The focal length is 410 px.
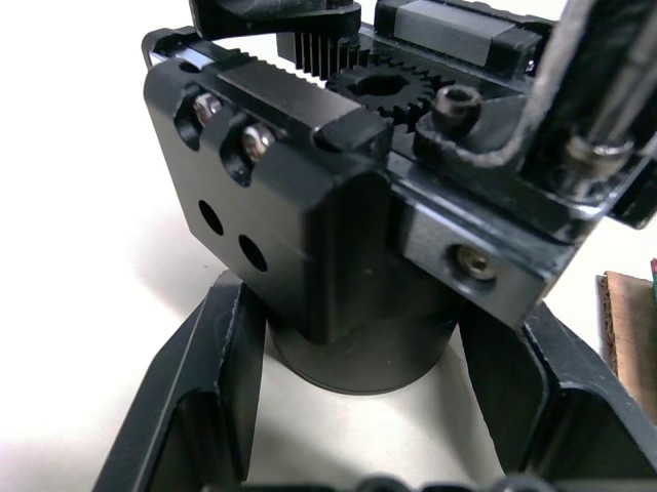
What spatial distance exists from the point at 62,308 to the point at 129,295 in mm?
18

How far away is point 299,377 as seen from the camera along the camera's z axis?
0.296 feet

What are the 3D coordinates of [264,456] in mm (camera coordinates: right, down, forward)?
(-13, 45, 82)

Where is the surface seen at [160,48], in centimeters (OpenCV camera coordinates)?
(-2.8, -3.3, 6.7)

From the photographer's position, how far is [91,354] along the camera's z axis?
95 mm

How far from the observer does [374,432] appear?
8.5 cm

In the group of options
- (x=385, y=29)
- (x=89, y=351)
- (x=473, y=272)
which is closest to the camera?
(x=473, y=272)

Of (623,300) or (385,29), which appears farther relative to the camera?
(623,300)

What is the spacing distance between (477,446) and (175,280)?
0.084 m

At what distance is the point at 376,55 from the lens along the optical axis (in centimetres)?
6.7

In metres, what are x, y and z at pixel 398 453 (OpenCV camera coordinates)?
(0.015, 0.044, 0.082)

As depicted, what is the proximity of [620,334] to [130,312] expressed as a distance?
0.123 metres

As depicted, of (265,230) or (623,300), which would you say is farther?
(623,300)

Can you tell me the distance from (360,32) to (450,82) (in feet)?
0.073

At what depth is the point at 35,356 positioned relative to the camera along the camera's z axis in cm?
9.5

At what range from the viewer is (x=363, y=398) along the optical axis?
0.292 feet

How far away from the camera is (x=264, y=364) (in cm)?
9.1

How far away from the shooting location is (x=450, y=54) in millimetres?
66

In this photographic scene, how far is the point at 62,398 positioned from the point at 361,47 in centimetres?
9.7

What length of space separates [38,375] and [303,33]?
9.6 cm

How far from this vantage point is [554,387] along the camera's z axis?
0.057 m

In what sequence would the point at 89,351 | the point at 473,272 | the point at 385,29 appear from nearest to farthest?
the point at 473,272
the point at 385,29
the point at 89,351

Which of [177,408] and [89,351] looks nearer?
[177,408]
